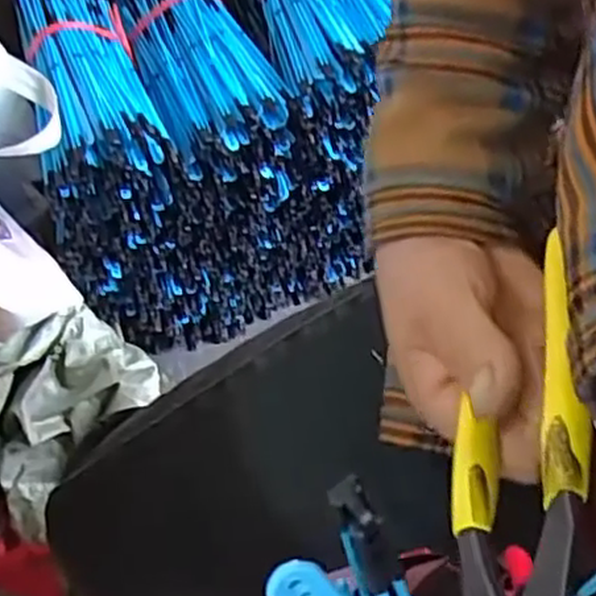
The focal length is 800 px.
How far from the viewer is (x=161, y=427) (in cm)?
42.5

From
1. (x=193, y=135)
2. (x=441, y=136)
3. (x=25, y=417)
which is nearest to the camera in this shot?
(x=441, y=136)

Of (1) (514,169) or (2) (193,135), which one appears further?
(2) (193,135)

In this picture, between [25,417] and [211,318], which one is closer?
[25,417]

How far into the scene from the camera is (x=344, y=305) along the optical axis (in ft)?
1.45

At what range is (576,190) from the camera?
0.22 metres

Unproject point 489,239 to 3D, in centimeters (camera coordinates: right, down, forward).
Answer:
(7.5, -2.3, 31.1)

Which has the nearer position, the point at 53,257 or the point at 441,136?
the point at 441,136

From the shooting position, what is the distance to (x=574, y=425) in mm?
215

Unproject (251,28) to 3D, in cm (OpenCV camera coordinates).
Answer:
(-5.5, -31.8, 92.8)

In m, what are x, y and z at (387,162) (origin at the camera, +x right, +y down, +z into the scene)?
(0.036, -0.055, 0.321)

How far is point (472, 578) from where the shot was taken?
0.22 meters

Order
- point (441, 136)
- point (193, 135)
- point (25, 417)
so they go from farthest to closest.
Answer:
point (25, 417) → point (193, 135) → point (441, 136)

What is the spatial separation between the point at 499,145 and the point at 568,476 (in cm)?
15.7

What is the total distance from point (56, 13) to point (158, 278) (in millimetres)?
297

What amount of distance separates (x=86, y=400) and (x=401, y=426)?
0.55 m

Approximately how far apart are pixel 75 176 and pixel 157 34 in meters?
0.20

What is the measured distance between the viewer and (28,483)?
871 millimetres

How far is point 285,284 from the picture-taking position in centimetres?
102.0

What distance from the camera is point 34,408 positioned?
0.85m

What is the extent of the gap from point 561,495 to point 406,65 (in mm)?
193

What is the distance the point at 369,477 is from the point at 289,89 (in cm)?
42.2

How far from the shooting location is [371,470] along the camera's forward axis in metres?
0.42
